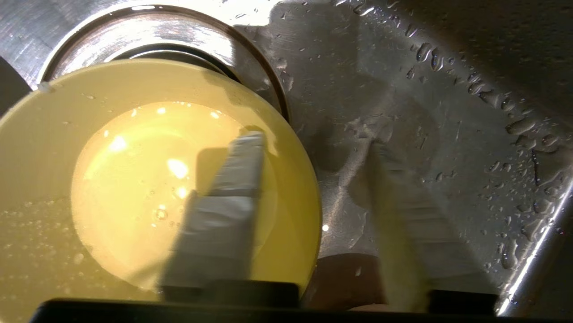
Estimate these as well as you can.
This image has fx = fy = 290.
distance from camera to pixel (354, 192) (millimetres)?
168 millimetres
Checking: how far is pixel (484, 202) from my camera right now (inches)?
7.2 inches
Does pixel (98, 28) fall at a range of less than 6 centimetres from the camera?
no
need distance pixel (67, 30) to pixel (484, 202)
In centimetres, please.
24.5 centimetres
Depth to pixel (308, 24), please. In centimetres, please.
15.0 centimetres
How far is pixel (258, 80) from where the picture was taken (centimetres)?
14.7 centimetres
